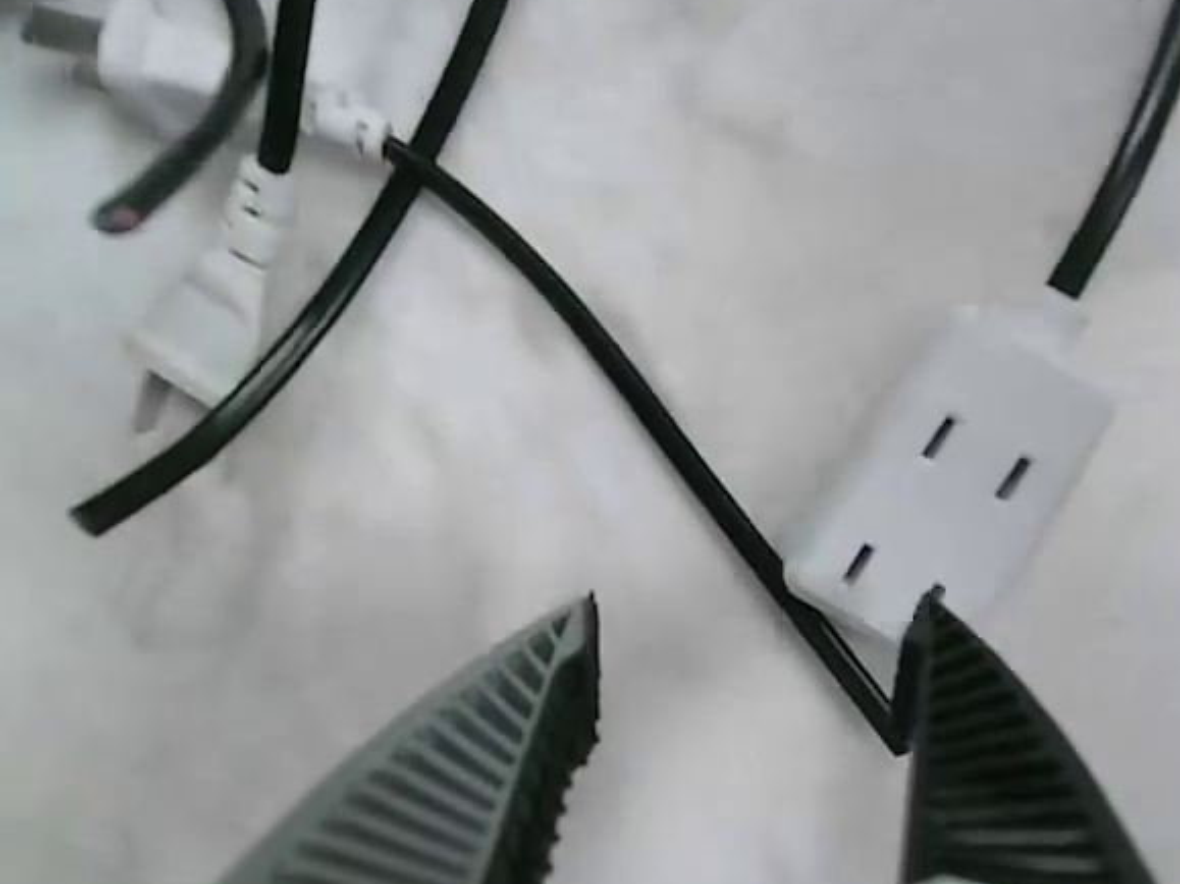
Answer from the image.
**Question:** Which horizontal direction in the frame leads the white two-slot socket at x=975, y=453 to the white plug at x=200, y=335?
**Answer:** left

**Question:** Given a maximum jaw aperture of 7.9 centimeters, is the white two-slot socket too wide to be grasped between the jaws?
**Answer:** no

